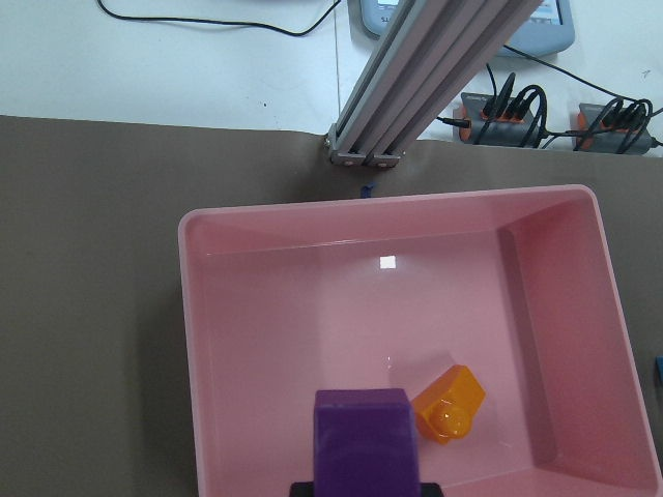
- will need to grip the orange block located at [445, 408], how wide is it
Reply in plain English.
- roughly 6.5 centimetres
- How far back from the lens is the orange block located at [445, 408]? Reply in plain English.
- The camera is 38.7 centimetres from the orange block located at [445, 408].
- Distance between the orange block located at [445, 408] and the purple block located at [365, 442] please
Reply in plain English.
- It's about 26.6 centimetres.
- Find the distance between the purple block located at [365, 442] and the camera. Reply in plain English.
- Roughly 14.4 centimetres.
